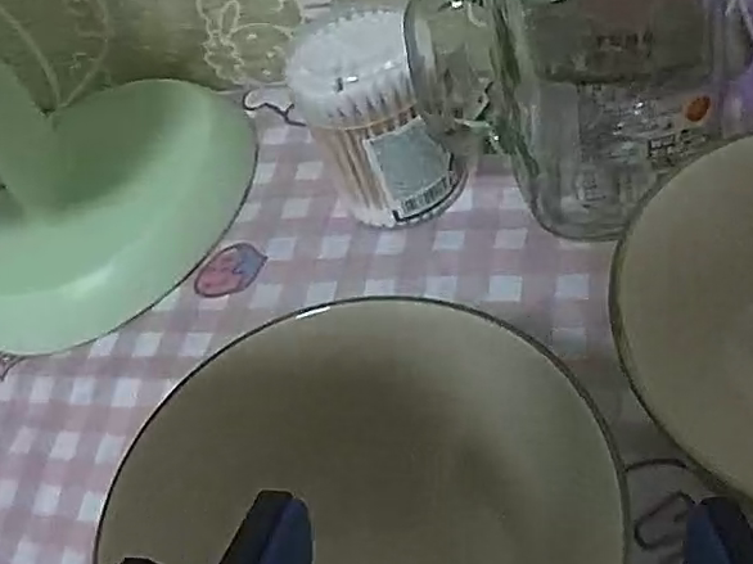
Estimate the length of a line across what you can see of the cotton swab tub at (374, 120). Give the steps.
Real size ~ 8.6 cm
Edges: (328, 19), (422, 220)
Apparent size = sqrt((422 - 328)**2 + (220 - 19)**2) = 222 px
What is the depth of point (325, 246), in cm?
31.4
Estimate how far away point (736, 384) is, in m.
0.208
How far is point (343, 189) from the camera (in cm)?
30.9
